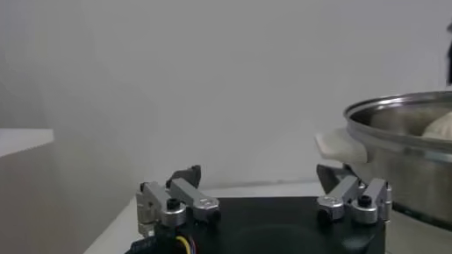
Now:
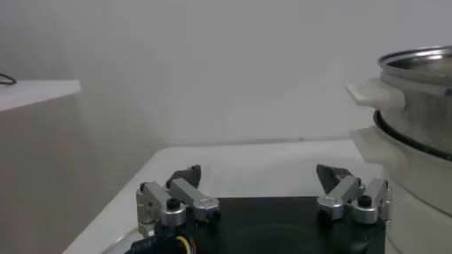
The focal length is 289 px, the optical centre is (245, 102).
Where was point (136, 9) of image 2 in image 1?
[116, 54]
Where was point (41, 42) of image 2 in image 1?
[18, 86]
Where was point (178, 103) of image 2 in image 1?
[157, 146]
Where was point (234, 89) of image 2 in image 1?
[214, 132]
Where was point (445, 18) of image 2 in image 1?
[411, 62]
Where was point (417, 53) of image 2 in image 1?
[383, 101]
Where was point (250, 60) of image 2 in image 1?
[229, 103]
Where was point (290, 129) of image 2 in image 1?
[270, 170]
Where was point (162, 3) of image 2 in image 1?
[142, 49]
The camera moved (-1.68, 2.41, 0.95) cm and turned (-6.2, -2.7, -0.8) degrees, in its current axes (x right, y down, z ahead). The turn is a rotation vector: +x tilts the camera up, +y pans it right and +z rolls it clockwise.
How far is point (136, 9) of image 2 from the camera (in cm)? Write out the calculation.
Match in image 1: (116, 54)
Lens distortion: small
Corrected for the turn = (116, 54) rotated by (6.2, 2.7, 0.8) degrees = (130, 21)
Shift in y = 21 - 9 = 12 px
Pixels from centre = 21 - 102 = -81 px
Depth = (focal length * move down - pixels from centre * move ahead) / shift = (289 * 2.41 - (-81) * 0.95) / 12 = (696.49 - (-76.95)) / 12 = 773.44 / 12 = 64.5 cm
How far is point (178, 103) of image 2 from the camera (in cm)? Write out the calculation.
Match in image 1: (157, 146)
Lens distortion: small
Corrected for the turn = (157, 146) rotated by (6.2, 2.7, 0.8) degrees = (172, 113)
Shift in y = 113 - 103 = 10 px
Pixels from centre = 113 - 102 = 11 px
Depth = (focal length * move down - pixels from centre * move ahead) / shift = (289 * 2.41 - 11 * 0.95) / 10 = (696.49 - 10.45) / 10 = 686.04 / 10 = 68.6 cm
